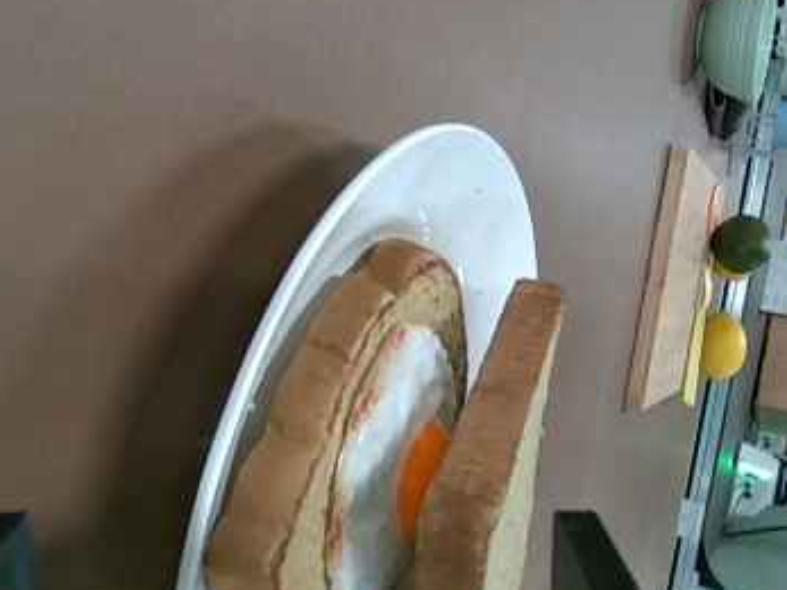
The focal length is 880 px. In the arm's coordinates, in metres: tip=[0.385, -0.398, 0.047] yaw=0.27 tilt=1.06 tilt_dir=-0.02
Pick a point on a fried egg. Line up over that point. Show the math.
Fried egg: pixel (411, 384)
Spot straight below the gripper: (193, 486)
Offset right in the image ≈ 0.093 m
Offset up in the image ≈ -0.026 m (as if seen from straight overhead; perspective puts the point's pixel above the landing spot)
Image right, in the arm's axes = (cos(yaw), sin(yaw)) = (cos(0.27), sin(0.27)) = (0.964, 0.267)
Image up, in the arm's axes = (-sin(yaw), cos(yaw)) = (-0.267, 0.964)
Move = offset right × image right + offset up × image up = 0.093 × (0.964, 0.267) + (-0.026) × (-0.267, 0.964) = (0.097, 0.000) m
Goal = tip + move = (0.385, -0.398) + (0.097, 0.000) = (0.482, -0.398) m
Length of the move = √(0.097² + 0.000²) = 0.097 m
Lined up before the move (within 0.02 m)? 0.097 ≥ 0.02, so no
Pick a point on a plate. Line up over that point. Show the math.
Plate: pixel (445, 191)
Spot straight below the gripper: (193, 486)
Offset right in the image ≈ 0.142 m
Offset up in the image ≈ 0.017 m
Image right, in the arm's axes = (cos(yaw), sin(yaw)) = (cos(0.27), sin(0.27)) = (0.964, 0.267)
Image up, in the arm's axes = (-sin(yaw), cos(yaw)) = (-0.267, 0.964)
Move = offset right × image right + offset up × image up = 0.142 × (0.964, 0.267) + 0.017 × (-0.267, 0.964) = (0.132, 0.054) m
Goal = tip + move = (0.385, -0.398) + (0.132, 0.054) = (0.517, -0.344) m
Length of the move = √(0.132² + 0.054²) = 0.143 m
Lined up before the move (within 0.02 m)? 0.143 ≥ 0.02, so no
